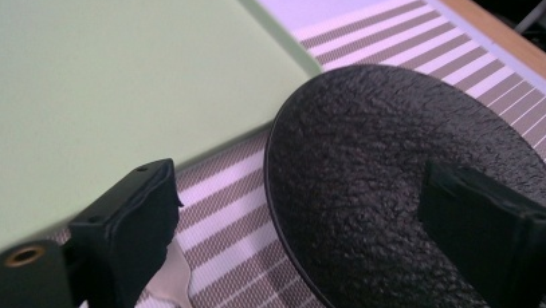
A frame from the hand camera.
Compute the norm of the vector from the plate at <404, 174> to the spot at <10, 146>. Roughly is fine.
26 cm.
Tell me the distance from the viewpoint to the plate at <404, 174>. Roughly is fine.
21 cm.
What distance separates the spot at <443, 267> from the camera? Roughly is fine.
17 cm.
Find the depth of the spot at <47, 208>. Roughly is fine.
16 cm.
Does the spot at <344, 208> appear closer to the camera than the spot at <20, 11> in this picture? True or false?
True.
